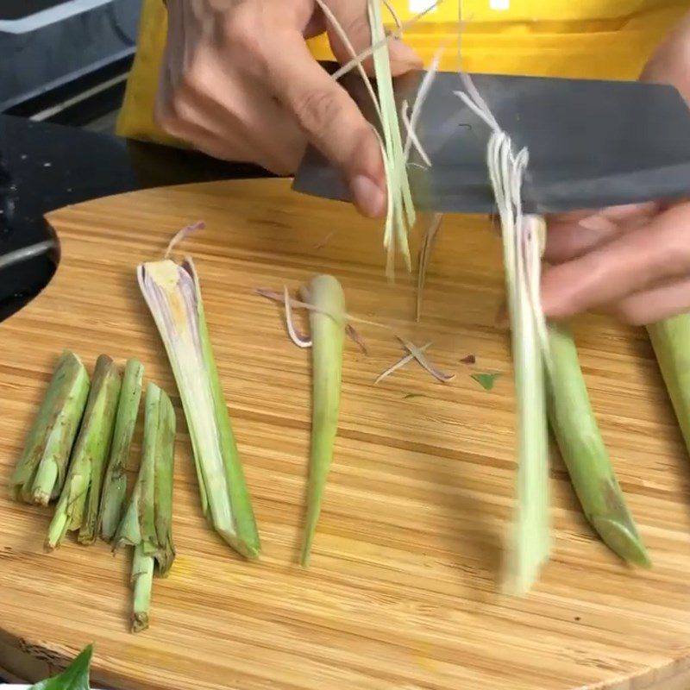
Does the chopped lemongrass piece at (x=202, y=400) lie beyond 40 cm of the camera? yep
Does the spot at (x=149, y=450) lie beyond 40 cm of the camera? yep
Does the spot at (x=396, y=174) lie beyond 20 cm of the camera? yep
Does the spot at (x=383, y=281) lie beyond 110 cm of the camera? nope
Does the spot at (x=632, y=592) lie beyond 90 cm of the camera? nope
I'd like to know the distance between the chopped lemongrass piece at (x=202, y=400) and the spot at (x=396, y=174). 11.6 cm
